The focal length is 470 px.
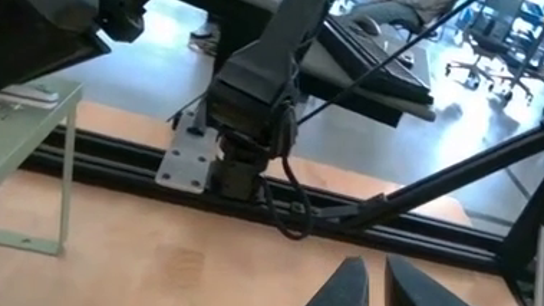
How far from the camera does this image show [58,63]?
27.6 centimetres

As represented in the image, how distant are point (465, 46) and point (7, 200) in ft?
15.870

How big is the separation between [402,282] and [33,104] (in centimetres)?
28.4

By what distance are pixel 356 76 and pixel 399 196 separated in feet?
1.345

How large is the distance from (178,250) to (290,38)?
0.236 meters

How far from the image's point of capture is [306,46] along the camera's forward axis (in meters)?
0.495

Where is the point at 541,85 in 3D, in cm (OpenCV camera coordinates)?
(247.9, -62.9, 405.9)

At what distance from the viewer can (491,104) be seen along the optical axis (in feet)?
14.236

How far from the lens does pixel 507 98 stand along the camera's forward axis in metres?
4.210

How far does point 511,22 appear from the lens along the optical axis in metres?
4.300

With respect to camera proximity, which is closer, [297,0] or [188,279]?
[188,279]

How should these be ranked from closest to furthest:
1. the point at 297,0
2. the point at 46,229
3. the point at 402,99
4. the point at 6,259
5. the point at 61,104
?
the point at 61,104 < the point at 6,259 < the point at 46,229 < the point at 297,0 < the point at 402,99

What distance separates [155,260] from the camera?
1.413ft

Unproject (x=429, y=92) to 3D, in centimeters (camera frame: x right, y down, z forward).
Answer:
(30.0, -11.5, 86.5)

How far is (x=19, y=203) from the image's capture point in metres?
0.453

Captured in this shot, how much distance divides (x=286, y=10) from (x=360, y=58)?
1.475ft

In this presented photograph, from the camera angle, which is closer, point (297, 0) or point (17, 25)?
point (17, 25)

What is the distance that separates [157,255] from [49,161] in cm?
15.8

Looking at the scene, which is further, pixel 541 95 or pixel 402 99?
pixel 541 95

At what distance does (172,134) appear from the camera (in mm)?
640

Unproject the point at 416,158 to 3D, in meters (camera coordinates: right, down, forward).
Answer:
(0.880, 0.034, 2.745)

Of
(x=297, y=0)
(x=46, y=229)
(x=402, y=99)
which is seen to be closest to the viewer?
(x=46, y=229)

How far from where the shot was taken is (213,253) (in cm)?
46.0
